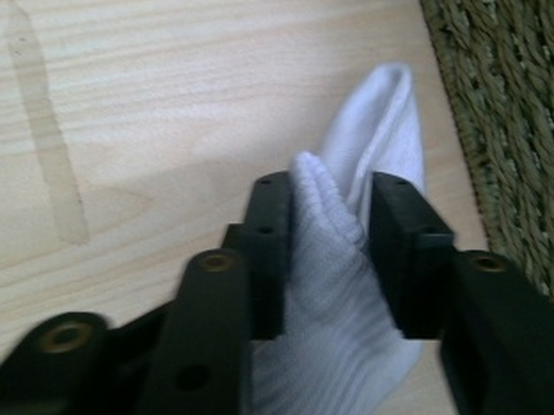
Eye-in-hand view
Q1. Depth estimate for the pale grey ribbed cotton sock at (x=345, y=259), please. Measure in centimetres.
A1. Around 10.0 cm.

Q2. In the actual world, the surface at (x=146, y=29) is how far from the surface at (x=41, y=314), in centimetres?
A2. Around 11.1 cm.

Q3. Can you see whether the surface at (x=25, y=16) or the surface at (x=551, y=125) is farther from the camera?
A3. The surface at (x=25, y=16).

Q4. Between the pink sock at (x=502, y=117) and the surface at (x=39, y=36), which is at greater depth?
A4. The camera can't see the pink sock from here.

